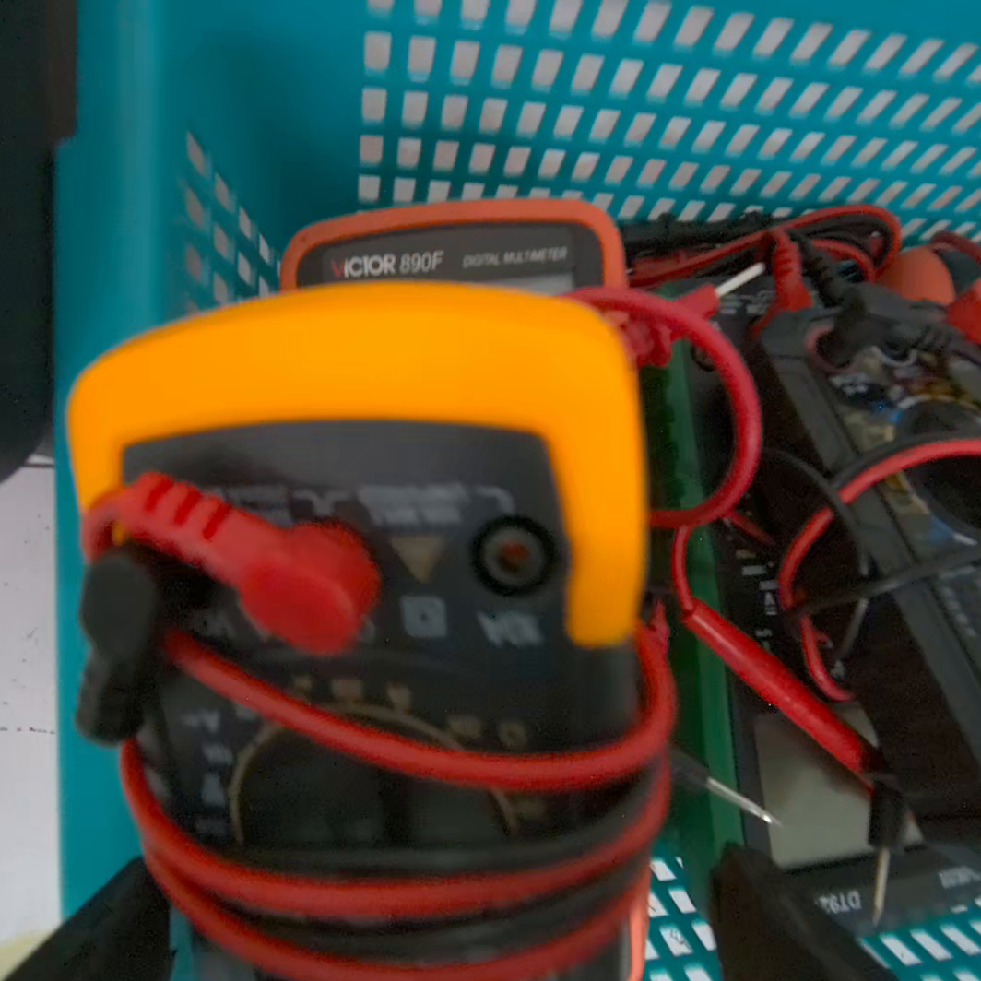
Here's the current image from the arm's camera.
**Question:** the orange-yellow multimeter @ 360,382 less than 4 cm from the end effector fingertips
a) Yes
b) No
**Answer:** b)

